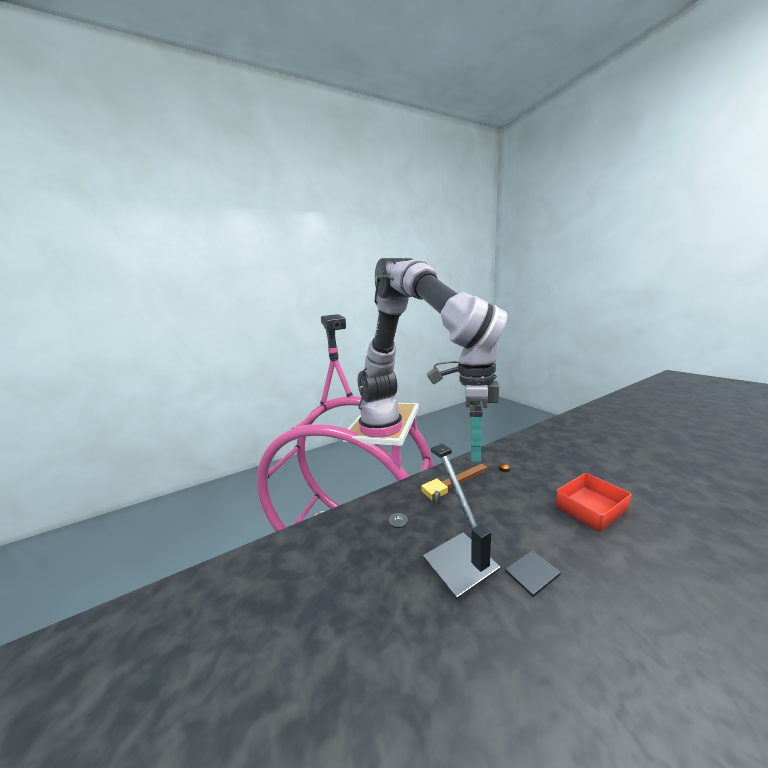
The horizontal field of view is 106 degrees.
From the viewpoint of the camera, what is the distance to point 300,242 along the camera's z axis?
260.1cm

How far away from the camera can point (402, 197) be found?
2.96 m

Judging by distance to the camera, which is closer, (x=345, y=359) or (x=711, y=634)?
(x=711, y=634)

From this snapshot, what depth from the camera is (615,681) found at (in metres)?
0.46

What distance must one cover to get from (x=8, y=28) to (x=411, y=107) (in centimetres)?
275.4

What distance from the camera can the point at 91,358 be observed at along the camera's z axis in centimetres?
210.8

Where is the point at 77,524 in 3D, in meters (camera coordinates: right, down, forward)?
(-2.399, 1.100, 2.253)

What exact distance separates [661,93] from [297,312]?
10.925 feet

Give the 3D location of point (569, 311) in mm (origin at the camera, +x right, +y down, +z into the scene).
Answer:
(1980, -774, 3072)

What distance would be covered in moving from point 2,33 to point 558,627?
3651 mm

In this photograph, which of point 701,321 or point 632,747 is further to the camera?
point 701,321

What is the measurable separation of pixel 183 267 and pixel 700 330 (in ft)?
13.34

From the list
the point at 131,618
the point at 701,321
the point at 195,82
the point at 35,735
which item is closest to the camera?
the point at 35,735

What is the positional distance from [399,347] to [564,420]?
2.20 m

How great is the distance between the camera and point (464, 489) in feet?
3.06

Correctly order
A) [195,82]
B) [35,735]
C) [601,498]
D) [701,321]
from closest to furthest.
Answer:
[35,735] → [601,498] → [195,82] → [701,321]

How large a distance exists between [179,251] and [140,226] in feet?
0.85

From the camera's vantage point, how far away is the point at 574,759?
391 millimetres

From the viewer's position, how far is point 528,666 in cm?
48.9

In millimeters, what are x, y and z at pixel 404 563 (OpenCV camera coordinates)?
(49, 433, 695)

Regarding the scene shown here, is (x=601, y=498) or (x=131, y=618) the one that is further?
(x=601, y=498)

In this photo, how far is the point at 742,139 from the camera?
6.235 ft

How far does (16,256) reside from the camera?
1.83 metres
